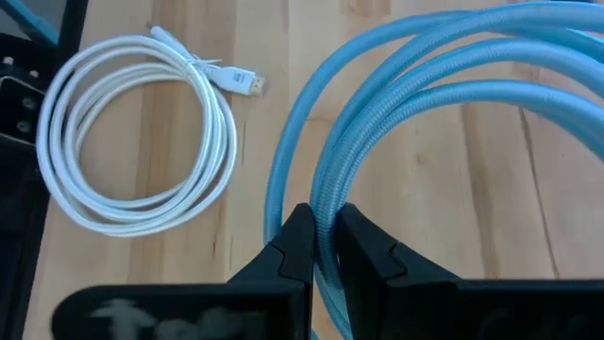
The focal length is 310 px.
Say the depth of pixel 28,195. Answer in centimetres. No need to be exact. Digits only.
23
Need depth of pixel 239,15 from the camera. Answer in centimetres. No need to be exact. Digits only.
27
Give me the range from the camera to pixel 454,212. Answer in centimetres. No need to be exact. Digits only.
21
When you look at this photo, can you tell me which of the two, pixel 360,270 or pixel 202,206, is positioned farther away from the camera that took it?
pixel 202,206
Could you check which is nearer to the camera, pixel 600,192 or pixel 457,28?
pixel 457,28
